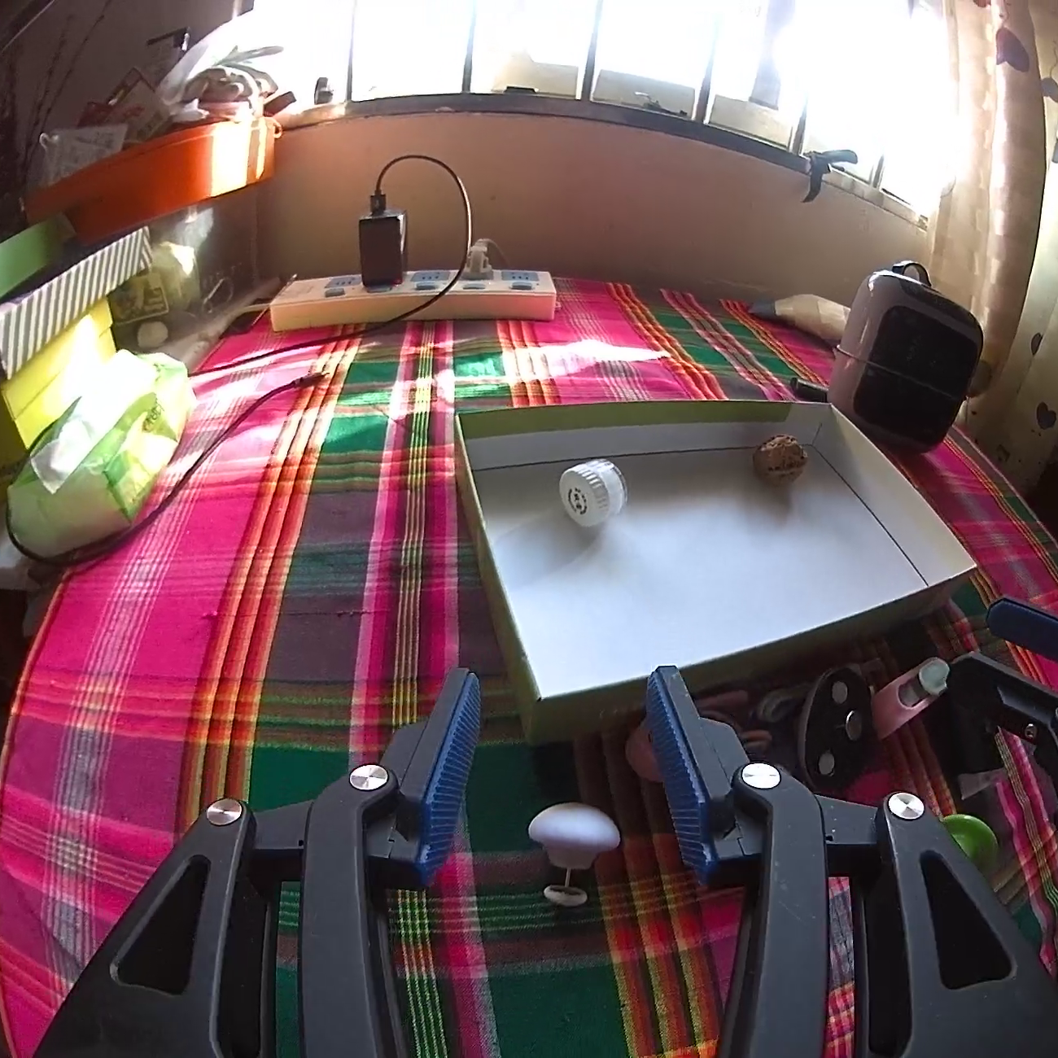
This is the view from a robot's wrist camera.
Work out which of the box at (x=721, y=574) and the walnut is closer to the camera.
1) the walnut
2) the box
2
Depth of the pink clip at (x=907, y=696) from the viewer?
1) 16.1 cm
2) 34.5 cm
3) 7.5 cm
1
Set the gripper width for the white cap at (x=594, y=494): how wide is it?
1) 5.8 cm
2) 1.6 cm
3) 3.0 cm
3
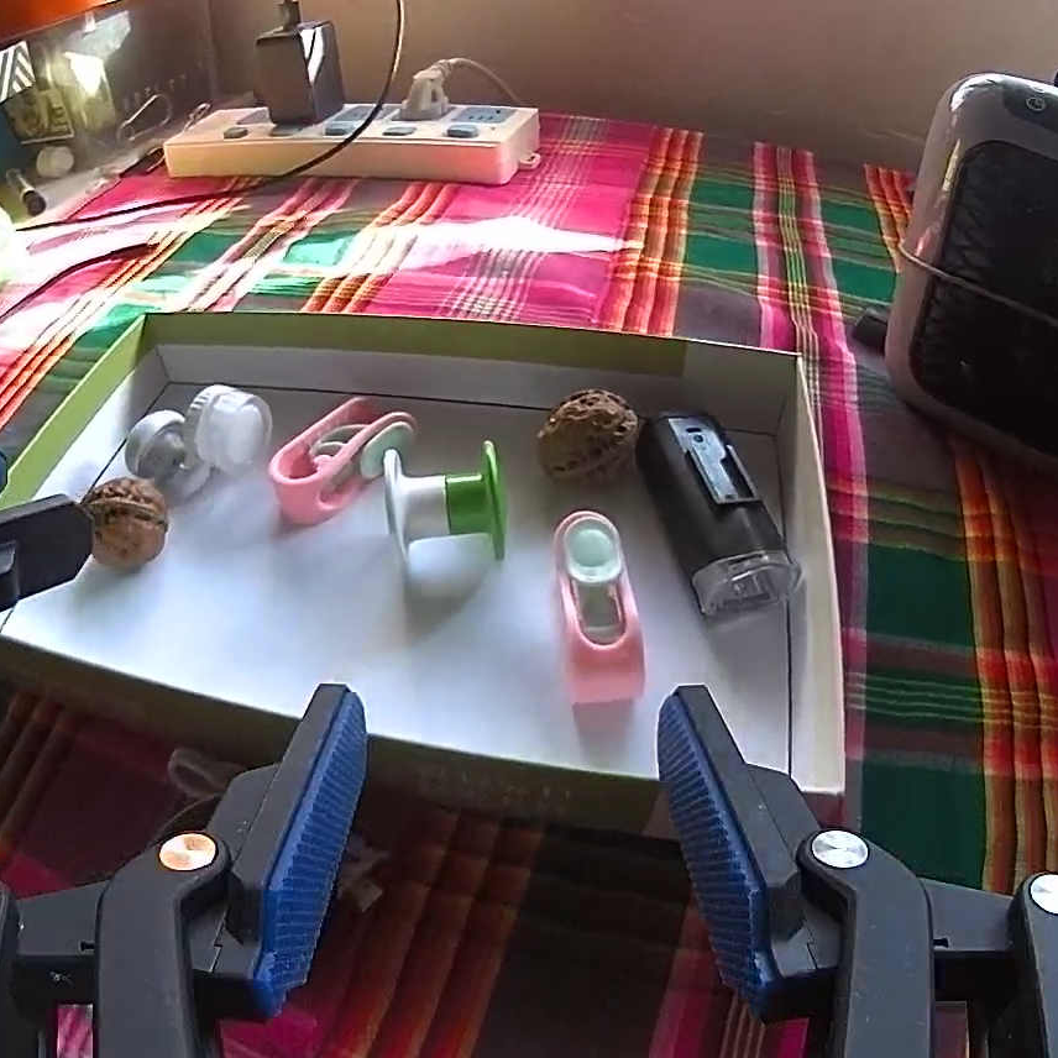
Work out which of the large walnut at (x=588, y=434) and the power strip is closer to the camera.
1) the large walnut
2) the power strip
1
Depth of the box at (x=211, y=645) from the viewer?
1) 11.8 cm
2) 20.1 cm
2
Set the gripper width for the large walnut at (x=588, y=434): how wide is it?
1) 4.7 cm
2) 2.7 cm
2
